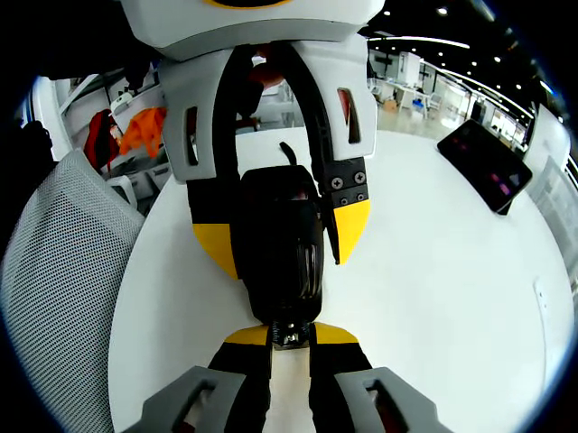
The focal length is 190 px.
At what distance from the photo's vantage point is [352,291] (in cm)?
15.0

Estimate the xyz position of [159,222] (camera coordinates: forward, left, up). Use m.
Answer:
(0.218, 0.180, 0.009)

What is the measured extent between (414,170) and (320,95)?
291mm

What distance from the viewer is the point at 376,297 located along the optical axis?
14.5cm

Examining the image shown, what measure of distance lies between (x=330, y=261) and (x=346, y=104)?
0.133 m

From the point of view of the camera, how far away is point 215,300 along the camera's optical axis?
14.9 cm

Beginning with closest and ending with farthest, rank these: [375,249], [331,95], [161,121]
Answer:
1. [331,95]
2. [375,249]
3. [161,121]

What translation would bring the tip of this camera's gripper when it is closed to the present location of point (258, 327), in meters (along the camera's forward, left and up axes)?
(-0.025, 0.023, 0.005)

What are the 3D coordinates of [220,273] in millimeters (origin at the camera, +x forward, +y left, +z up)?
(167, 65, -42)

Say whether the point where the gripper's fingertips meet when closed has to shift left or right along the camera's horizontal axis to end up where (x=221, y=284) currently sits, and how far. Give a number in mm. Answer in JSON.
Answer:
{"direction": "left", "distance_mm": 66}

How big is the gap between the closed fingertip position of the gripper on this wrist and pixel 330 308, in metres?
0.033

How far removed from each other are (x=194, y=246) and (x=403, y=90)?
420.5 cm

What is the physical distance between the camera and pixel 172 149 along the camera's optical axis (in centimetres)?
7.5

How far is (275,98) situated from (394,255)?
1137 mm

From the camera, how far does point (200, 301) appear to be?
0.148 m

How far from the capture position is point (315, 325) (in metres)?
0.103

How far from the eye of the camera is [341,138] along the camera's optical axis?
82 millimetres

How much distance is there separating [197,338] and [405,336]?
170mm

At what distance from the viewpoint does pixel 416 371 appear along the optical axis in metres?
0.096

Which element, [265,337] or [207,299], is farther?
[207,299]

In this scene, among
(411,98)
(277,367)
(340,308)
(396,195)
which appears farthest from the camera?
(411,98)

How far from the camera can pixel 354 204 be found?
101 mm

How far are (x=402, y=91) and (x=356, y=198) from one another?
4.167m

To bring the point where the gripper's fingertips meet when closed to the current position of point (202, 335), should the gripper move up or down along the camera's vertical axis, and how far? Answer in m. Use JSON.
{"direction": "down", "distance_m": 0.026}

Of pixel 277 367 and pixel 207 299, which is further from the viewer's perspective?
pixel 207 299

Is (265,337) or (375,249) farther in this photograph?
(375,249)

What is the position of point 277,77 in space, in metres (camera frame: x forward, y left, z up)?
(0.087, 0.008, 0.089)
